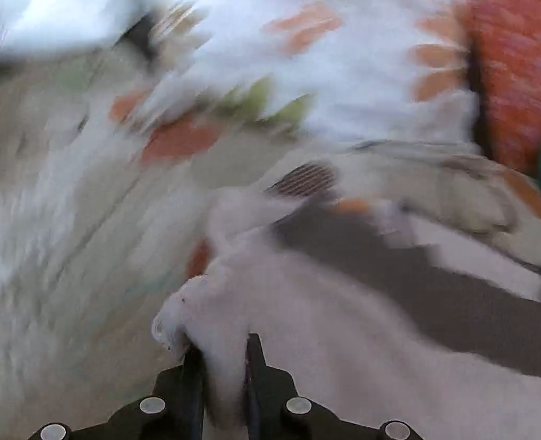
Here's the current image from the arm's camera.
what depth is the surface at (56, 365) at 16.0 cm.
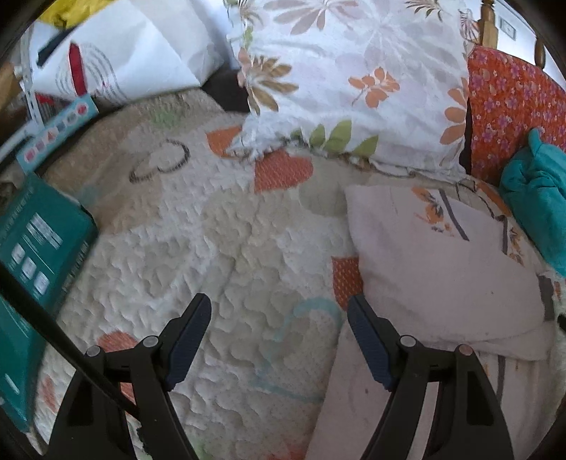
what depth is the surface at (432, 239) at 22.4 cm.
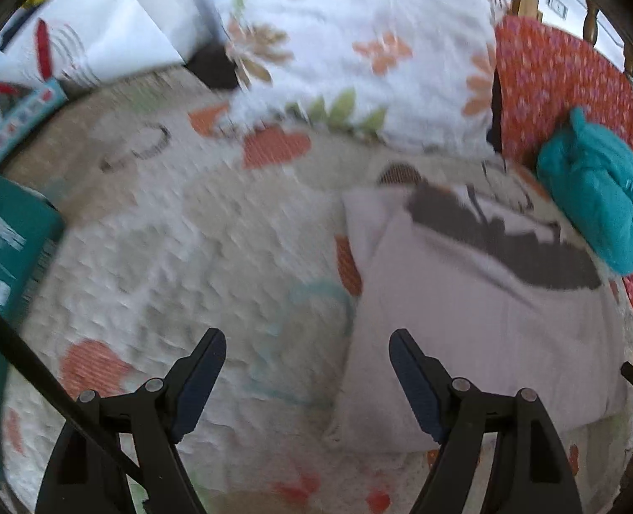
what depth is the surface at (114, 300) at 15.1 cm.
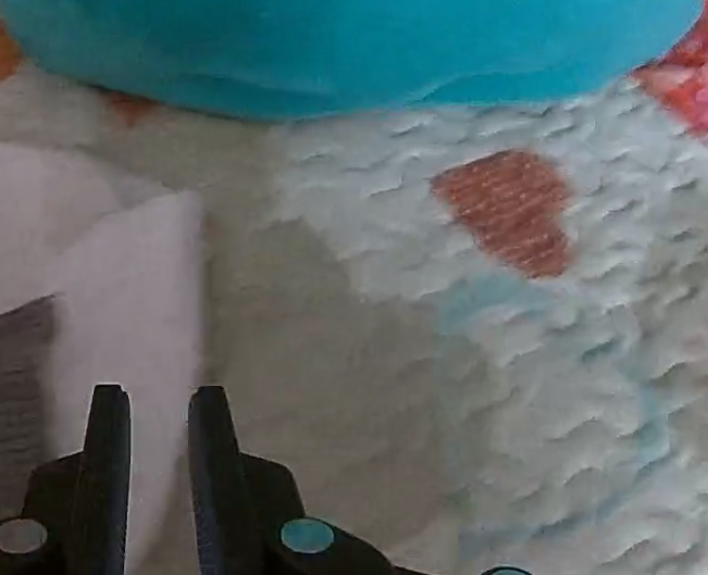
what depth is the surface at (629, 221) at 25.1 cm.
